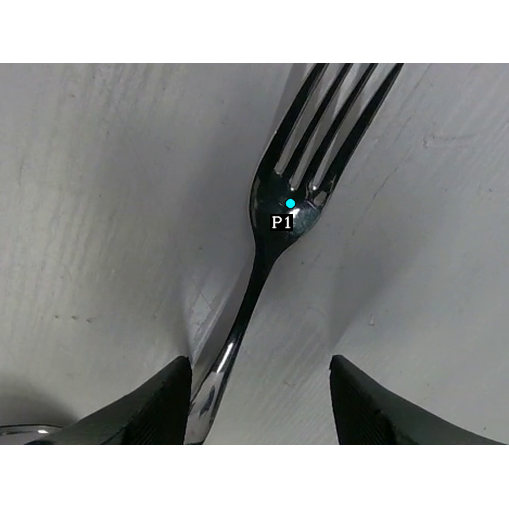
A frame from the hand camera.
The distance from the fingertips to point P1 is 55 millimetres.
